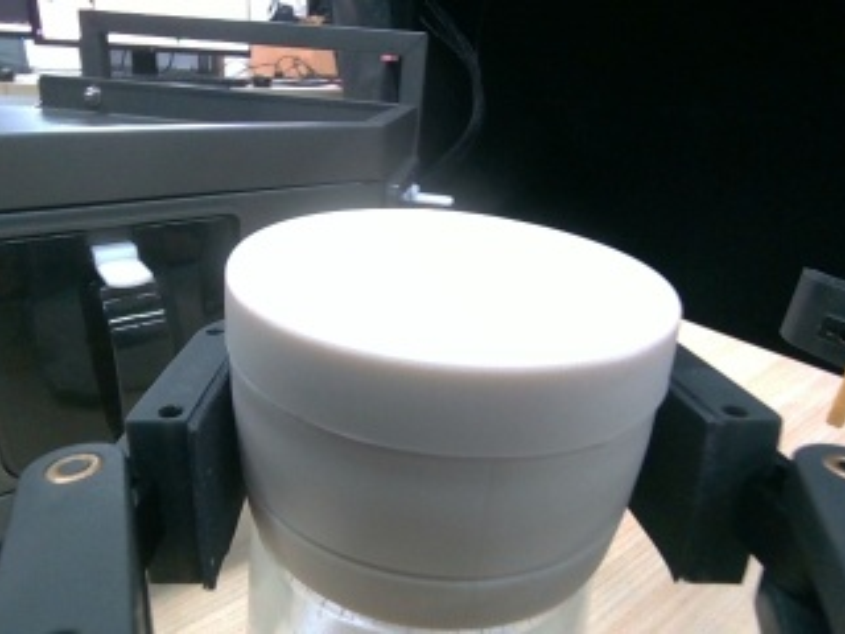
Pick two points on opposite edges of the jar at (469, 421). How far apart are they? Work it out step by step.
Real size ≈ 5.0 cm
Endpoints: (238, 421), (650, 421)
Apparent size = 650 - 238 = 412 px
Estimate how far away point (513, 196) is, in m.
1.460
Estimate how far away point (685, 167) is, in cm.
111.8
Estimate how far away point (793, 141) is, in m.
0.962
